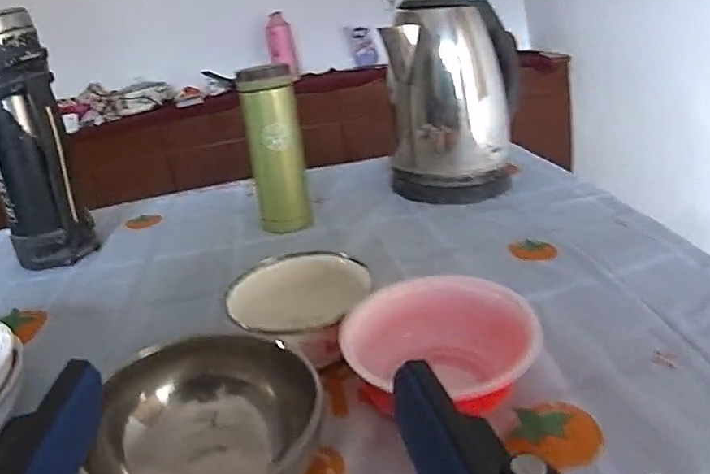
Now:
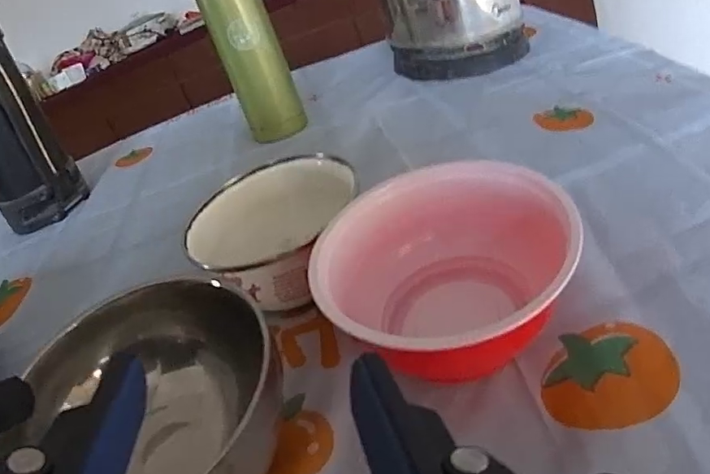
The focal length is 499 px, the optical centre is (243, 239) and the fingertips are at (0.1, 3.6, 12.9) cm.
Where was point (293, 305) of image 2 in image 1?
[318, 367]
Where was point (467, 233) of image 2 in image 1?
[453, 329]
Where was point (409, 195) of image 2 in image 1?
[415, 295]
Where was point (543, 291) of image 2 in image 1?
[503, 375]
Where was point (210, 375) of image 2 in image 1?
[258, 410]
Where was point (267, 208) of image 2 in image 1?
[294, 290]
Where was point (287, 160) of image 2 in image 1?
[313, 253]
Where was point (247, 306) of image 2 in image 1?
[300, 362]
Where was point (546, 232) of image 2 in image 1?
[512, 335]
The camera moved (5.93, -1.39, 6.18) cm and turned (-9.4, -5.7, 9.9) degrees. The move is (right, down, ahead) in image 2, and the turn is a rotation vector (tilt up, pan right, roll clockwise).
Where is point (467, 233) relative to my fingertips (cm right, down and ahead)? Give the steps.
Match in image 1: (453, 329)
Lens distortion: too large to triangulate
Depth ≈ 22.9 cm
Right of the camera ≈ 11.1 cm
Down from the camera ≈ -0.3 cm
From the fingertips = (right, down, depth) - fingertips = (11.1, -0.3, 22.9) - (0.1, 3.6, 12.9) = (11.0, -3.9, 10.0) cm
Between the fingers? no
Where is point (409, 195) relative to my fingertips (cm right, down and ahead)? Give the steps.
Match in image 1: (415, 295)
Lens distortion: small
Without the rotation = (415, 295) rotated by (9.4, 5.7, -9.9) degrees = (473, 178)
Shift in x = 473 - 409 = 64 px
Pixels from centre = 473 - 243 = 230 px
Depth = (focal length * move right - pixels from centre * move ahead) / shift = (499 * 5.93 - 230 * 6.18) / 64 = (2959.07 - 1421.4) / 64 = 1537.67 / 64 = 24.0 cm
Right of the camera ≈ 8.4 cm
Down from the camera ≈ -2.2 cm
From the fingertips = (right, down, depth) - fingertips = (8.4, -2.2, 24.0) - (0.1, 3.6, 12.9) = (8.3, -5.8, 11.1) cm
Between the fingers? no
